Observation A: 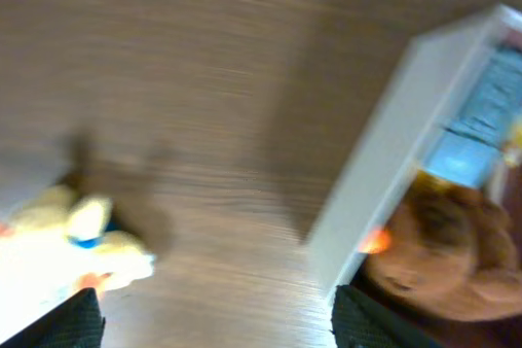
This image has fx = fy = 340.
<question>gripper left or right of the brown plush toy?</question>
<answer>Left</answer>
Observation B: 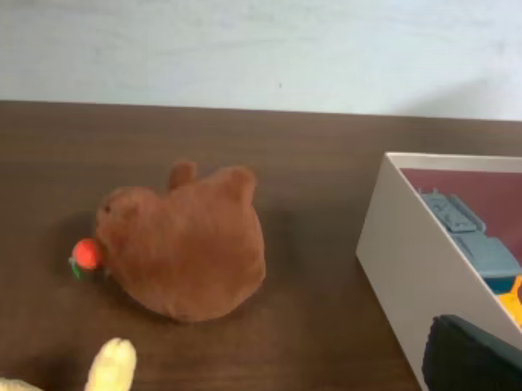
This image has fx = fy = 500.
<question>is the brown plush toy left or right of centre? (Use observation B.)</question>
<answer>Left</answer>
